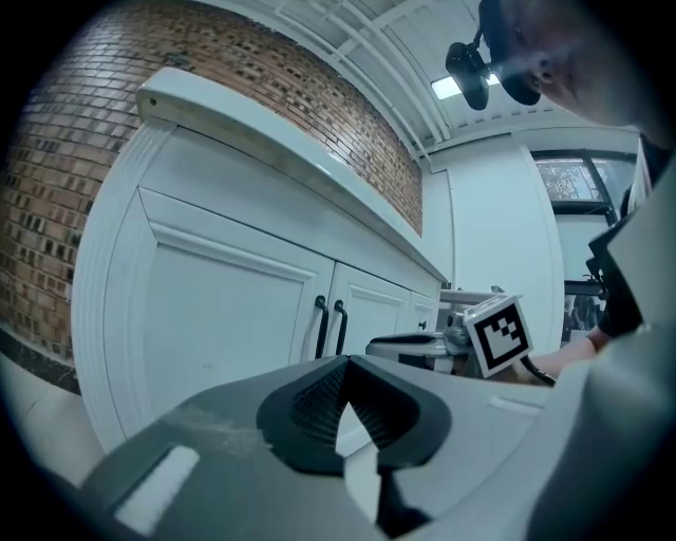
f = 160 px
Query: Point 312,338 is less than 110 millimeters from camera, true?
Result: no
Query: How far is the handles at 322,329 to point 196,322 (millimeters)?
Result: approx 166 millimeters
Query: quick check: point 364,230 or point 224,263 closer to cam?
Result: point 224,263
Query: What's the camera depth reading for the handles at 322,329 (millimeters)?
Result: Roughly 232 millimeters.
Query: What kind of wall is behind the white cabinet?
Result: A brown brick wall
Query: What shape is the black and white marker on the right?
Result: Square
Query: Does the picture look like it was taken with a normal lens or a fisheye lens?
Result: A fisheye lens, with dark corners
